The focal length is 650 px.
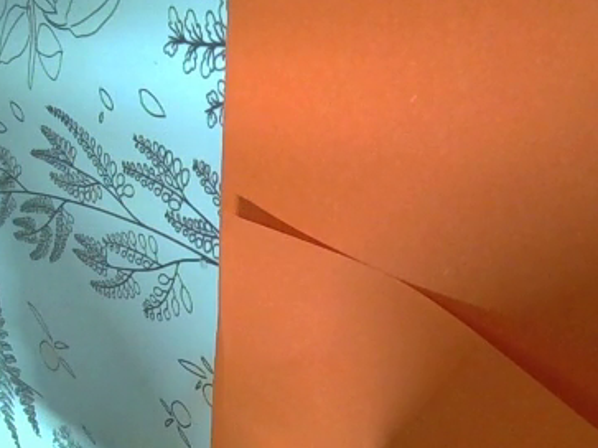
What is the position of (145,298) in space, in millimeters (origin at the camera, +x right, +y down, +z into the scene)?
(-28, 14, 123)

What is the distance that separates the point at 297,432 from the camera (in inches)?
3.98

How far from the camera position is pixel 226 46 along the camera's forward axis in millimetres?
93

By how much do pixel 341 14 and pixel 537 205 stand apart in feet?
0.107

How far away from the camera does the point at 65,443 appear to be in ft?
0.548

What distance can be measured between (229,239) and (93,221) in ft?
0.134

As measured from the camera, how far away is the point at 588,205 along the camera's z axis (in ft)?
0.208

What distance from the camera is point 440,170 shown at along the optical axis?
74 mm

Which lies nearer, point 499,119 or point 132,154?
point 499,119

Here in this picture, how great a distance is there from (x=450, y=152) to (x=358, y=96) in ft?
0.046

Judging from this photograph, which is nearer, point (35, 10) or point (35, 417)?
point (35, 10)

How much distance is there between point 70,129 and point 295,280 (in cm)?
6.0

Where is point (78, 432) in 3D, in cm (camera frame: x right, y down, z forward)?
(-5.4, 5.1, 16.0)

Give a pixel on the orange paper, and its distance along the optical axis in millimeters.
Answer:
[579, 182], 63 millimeters

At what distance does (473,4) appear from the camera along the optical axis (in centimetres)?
6.7

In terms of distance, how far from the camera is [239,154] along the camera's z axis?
9.6cm

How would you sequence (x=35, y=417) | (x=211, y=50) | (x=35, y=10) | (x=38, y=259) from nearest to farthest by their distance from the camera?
(x=211, y=50)
(x=35, y=10)
(x=38, y=259)
(x=35, y=417)

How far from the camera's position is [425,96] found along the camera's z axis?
0.242 feet
